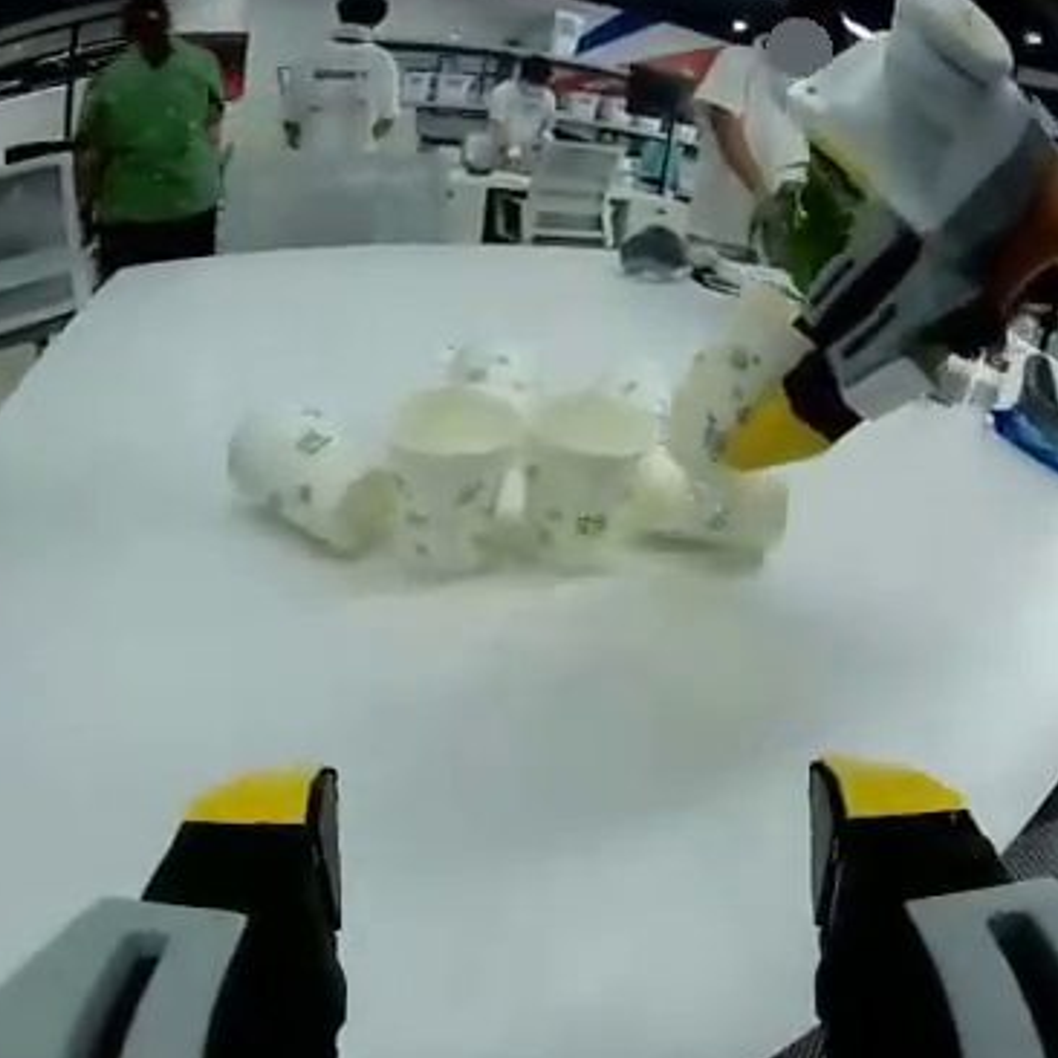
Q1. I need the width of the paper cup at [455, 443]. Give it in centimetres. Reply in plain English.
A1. The paper cup at [455, 443] has a width of 5.7 centimetres.

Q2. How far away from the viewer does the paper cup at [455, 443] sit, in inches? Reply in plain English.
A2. The paper cup at [455, 443] appears at a camera distance of 12.0 inches.

